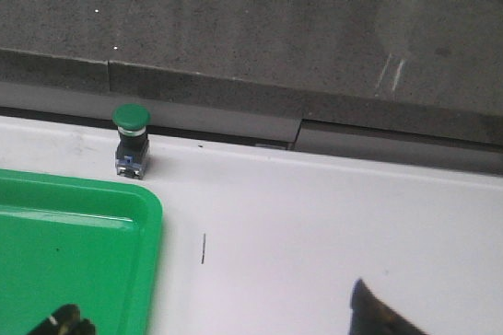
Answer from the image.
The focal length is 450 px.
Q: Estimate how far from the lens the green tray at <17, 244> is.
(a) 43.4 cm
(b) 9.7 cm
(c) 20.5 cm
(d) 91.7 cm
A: a
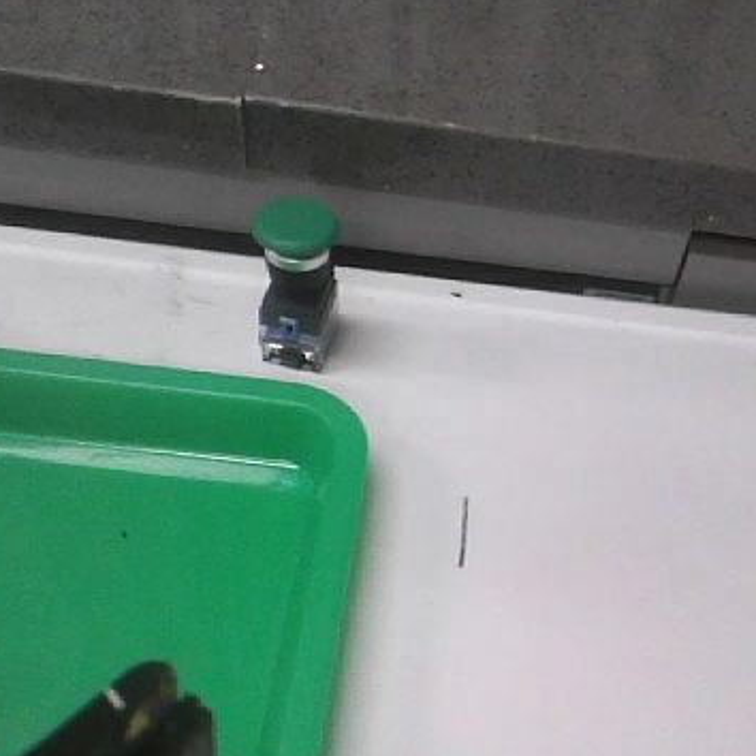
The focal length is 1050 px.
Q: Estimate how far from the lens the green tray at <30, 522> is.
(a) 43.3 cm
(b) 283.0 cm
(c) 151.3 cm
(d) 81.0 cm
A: a
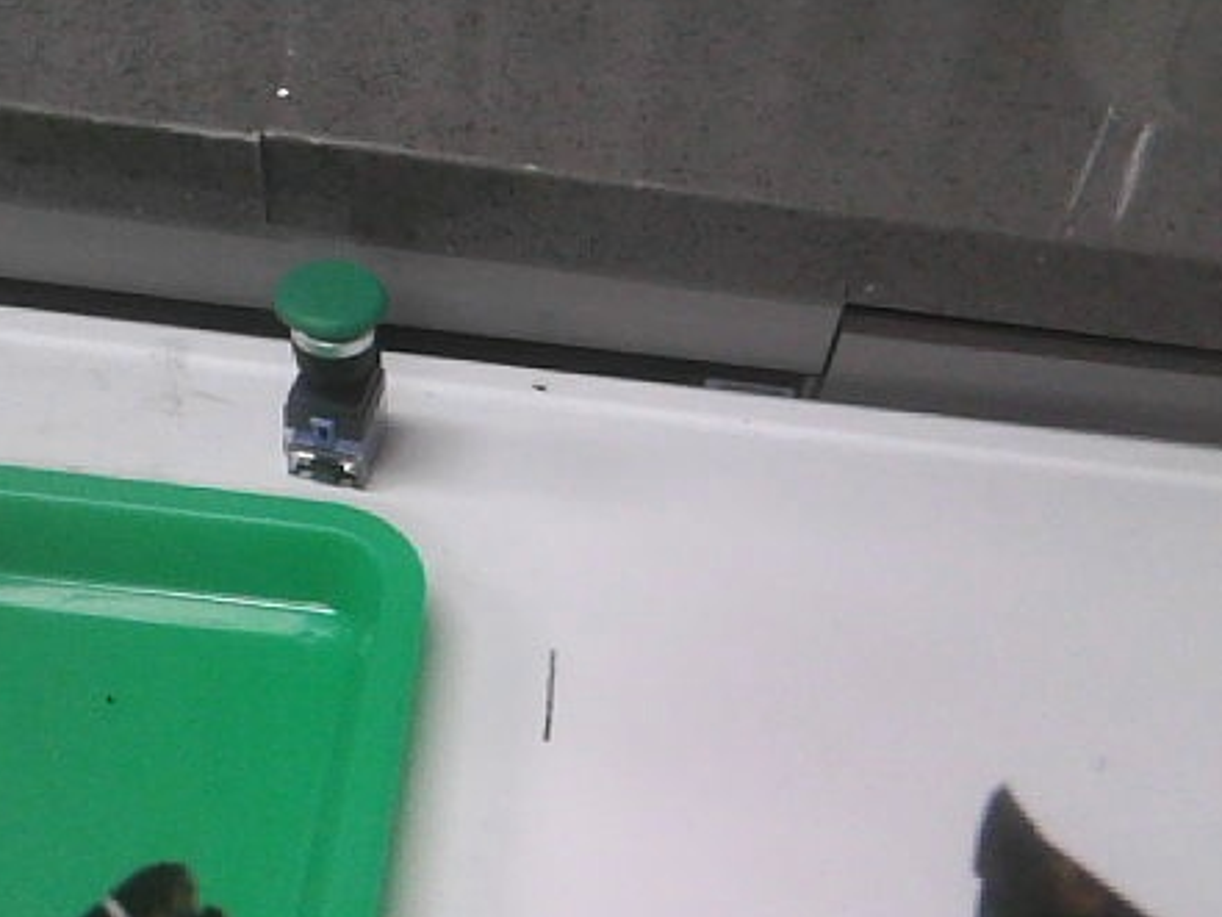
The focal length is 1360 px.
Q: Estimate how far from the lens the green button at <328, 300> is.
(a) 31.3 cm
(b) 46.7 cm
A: b
